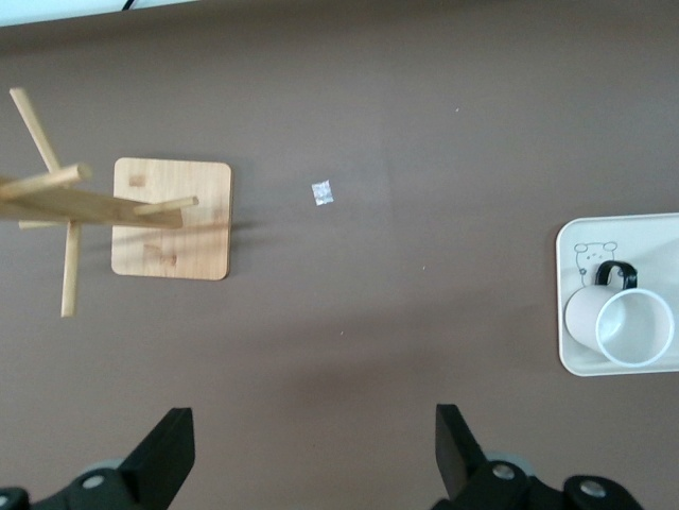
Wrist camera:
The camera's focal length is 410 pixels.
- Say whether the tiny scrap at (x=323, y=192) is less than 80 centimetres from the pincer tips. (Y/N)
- Y
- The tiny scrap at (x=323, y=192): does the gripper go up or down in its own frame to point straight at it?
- up
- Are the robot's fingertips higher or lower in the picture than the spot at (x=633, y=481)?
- higher
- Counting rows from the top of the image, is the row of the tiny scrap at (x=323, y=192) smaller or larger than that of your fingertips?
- smaller
